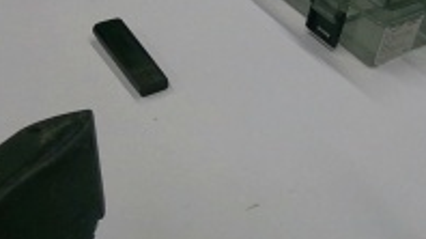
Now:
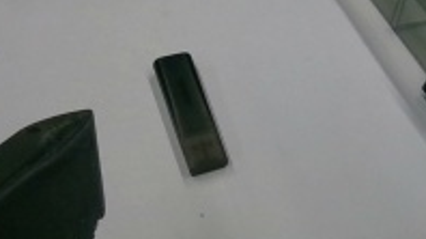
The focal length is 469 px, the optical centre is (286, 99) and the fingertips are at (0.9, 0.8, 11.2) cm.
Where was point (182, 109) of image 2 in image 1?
[123, 52]
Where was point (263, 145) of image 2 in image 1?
[193, 72]
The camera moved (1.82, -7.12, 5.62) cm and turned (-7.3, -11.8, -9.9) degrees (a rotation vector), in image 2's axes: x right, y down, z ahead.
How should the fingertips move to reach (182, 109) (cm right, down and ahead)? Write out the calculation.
Same point in image 1: (123, 52)
Lens distortion: small
Corrected for the turn = (123, 52) rotated by (7.3, 11.8, 9.9) degrees = (238, -25)
Shift in y = -25 − 109 = -134 px
Pixels from centre = -25 − 99 = -124 px
Depth = (focal length × move down − pixels from centre × move ahead) ÷ shift = (469 × (-7.12) − (-124) × 5.62) ÷ (-134) = (-3339.28 − (-696.88)) ÷ (-134) = -2642.4 ÷ (-134) = 19.7 cm
Right of the camera = (x − centre x) × depth ÷ focal length = (182 − 286) × 19.7 ÷ 469 = -4.4 cm
Down from the camera = (y − centre y) × depth ÷ focal length = (109 − 99) × 19.7 ÷ 469 = 0.4 cm
From the fingertips = (right, down, depth) − fingertips = (-4.4, 0.4, 19.7) − (0.9, 0.8, 11.2) = (-5.3, -0.4, 8.5) cm
Between the fingers? no
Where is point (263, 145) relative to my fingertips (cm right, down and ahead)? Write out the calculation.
Same point in image 1: (193, 72)
Lens distortion: small
Corrected for the turn = (193, 72) rotated by (7.3, 11.8, 9.9) degrees = (301, 5)
Shift in y = 5 − 145 = -140 px
Pixels from centre = 5 − 99 = -94 px
Depth = (focal length × move down − pixels from centre × move ahead) ÷ shift = (469 × (-7.12) − (-94) × 5.62) ÷ (-140) = (-3339.28 − (-528.28)) ÷ (-140) = -2811 ÷ (-140) = 20.1 cm
Right of the camera = (x − centre x) × depth ÷ focal length = (263 − 286) × 20.1 ÷ 469 = -1.0 cm
Down from the camera = (y − centre y) × depth ÷ focal length = (145 − 99) × 20.1 ÷ 469 = 2.0 cm
From the fingertips = (right, down, depth) − fingertips = (-1.0, 2.0, 20.1) − (0.9, 0.8, 11.2) = (-1.9, 1.2, 8.9) cm
Between the fingers? no
